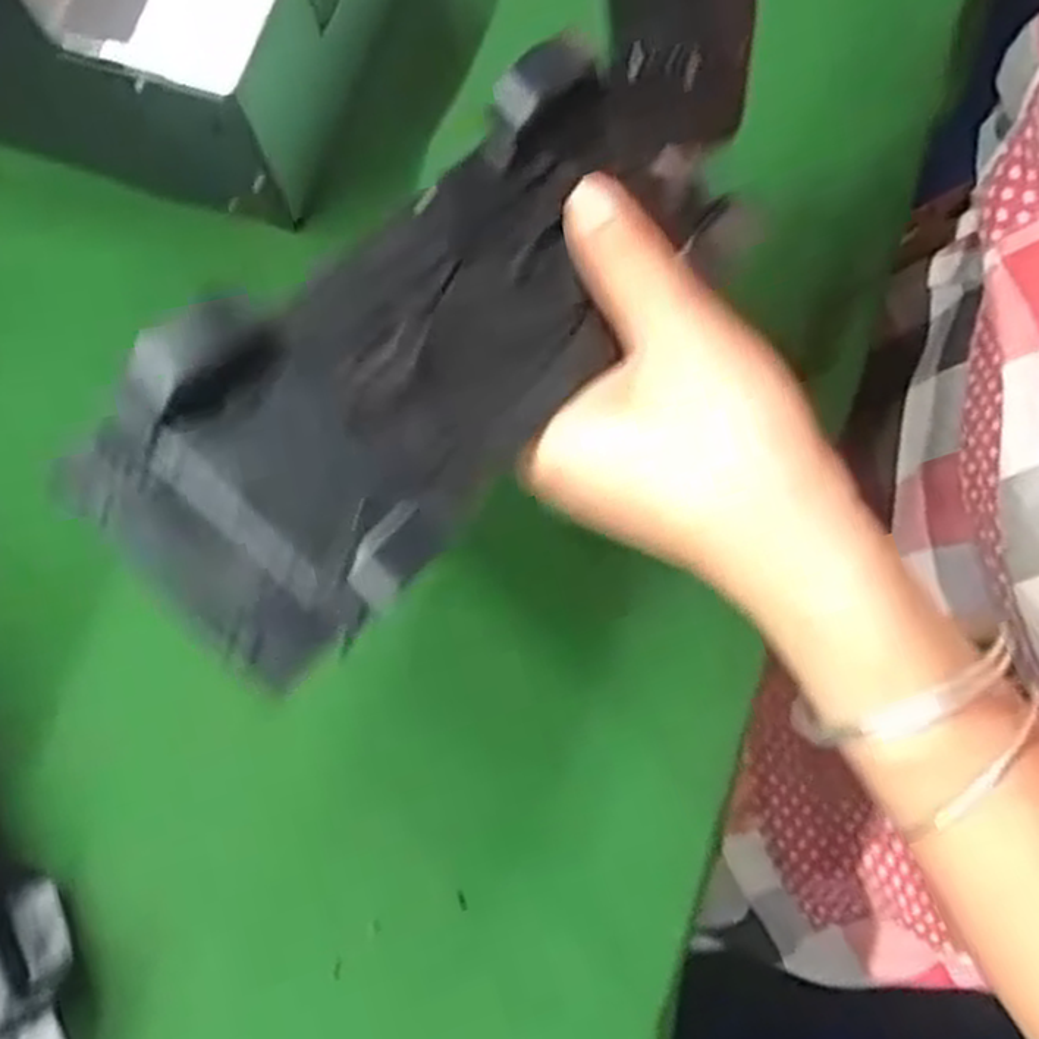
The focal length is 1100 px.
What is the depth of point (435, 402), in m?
0.26
